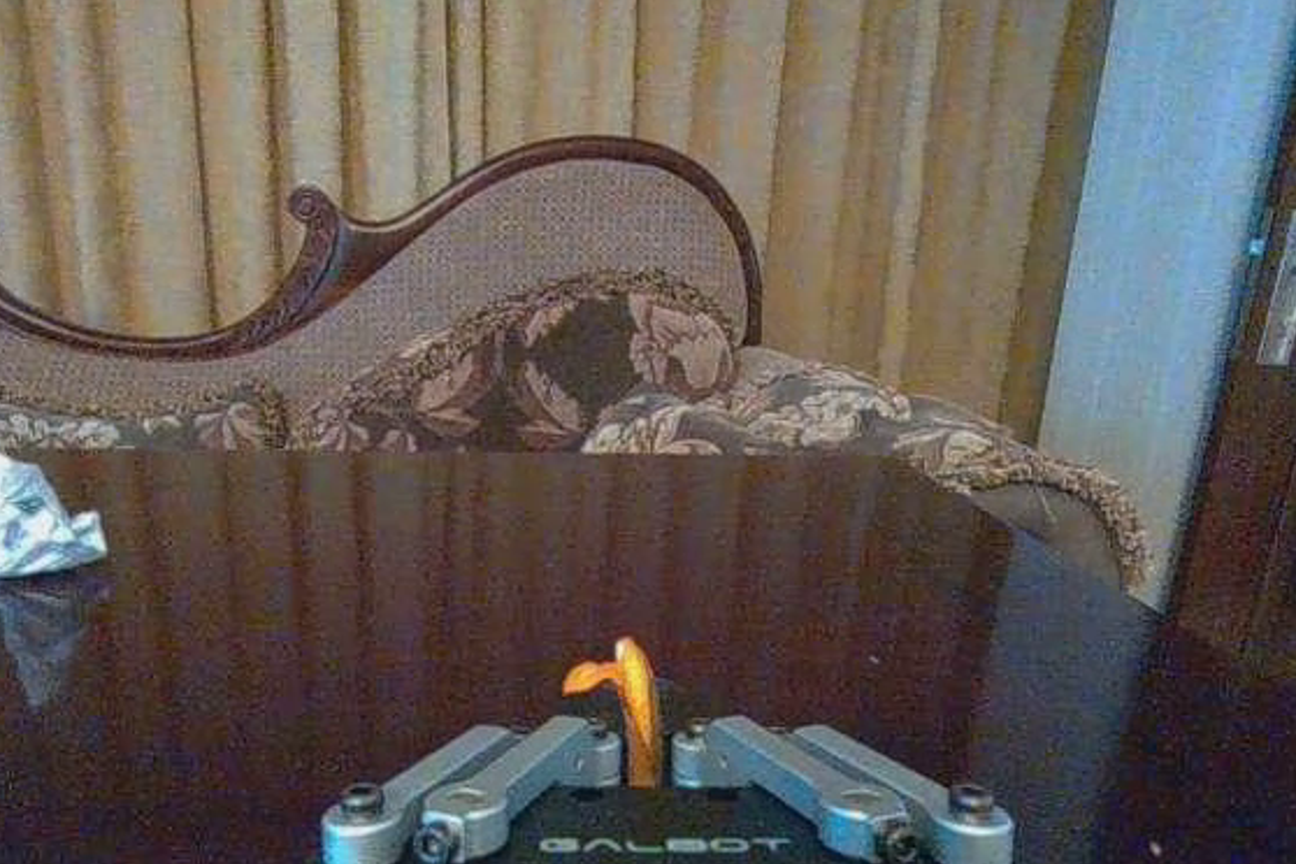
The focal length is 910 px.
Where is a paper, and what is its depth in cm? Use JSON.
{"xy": [24, 537], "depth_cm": 30.9}
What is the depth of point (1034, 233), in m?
2.28
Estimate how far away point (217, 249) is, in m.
2.04
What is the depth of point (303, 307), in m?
1.60
